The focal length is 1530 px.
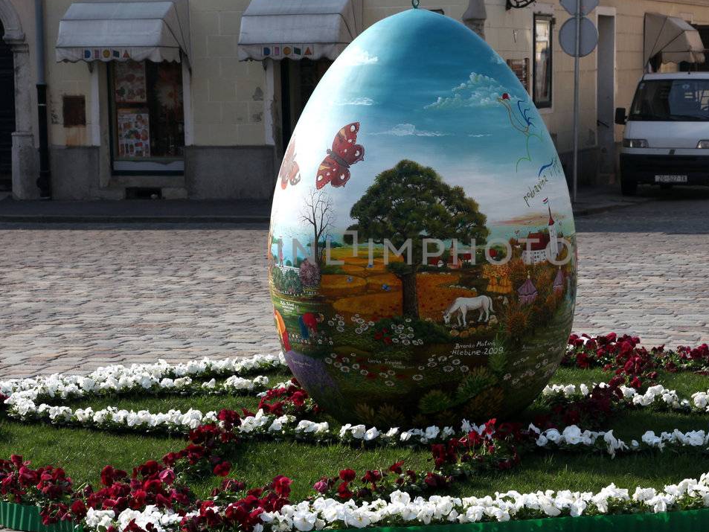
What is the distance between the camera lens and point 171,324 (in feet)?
38.8

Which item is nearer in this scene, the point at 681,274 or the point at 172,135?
the point at 681,274

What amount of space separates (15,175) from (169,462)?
64.6 feet

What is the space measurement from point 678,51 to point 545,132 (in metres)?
26.2

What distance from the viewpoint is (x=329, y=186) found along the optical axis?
7.07 metres

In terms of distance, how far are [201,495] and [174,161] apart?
1942 cm

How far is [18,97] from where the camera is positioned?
2556cm

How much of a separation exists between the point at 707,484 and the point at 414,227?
5.64 feet

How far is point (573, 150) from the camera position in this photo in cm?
2431

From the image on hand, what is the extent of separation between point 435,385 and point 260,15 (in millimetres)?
17548

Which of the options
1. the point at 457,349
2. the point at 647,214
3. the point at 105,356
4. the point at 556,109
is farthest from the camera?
the point at 556,109

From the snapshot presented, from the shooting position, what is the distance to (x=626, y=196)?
26.0m

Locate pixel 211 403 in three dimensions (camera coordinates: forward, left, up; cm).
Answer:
(824, 76, -74)

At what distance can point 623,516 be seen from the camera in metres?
5.89

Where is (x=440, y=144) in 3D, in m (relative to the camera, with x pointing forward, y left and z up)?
(6.96, -0.39, 0.55)

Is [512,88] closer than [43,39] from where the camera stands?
Yes

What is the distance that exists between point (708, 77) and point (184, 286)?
49.4 feet

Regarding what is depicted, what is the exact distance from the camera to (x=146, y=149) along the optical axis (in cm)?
2550

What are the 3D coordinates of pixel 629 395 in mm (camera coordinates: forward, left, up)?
(8026, -1449, -684)

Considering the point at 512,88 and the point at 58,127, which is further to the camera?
the point at 58,127

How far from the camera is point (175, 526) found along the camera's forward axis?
5.75m

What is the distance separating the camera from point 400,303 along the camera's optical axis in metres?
6.84

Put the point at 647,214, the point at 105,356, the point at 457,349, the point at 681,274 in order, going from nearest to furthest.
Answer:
the point at 457,349 < the point at 105,356 < the point at 681,274 < the point at 647,214
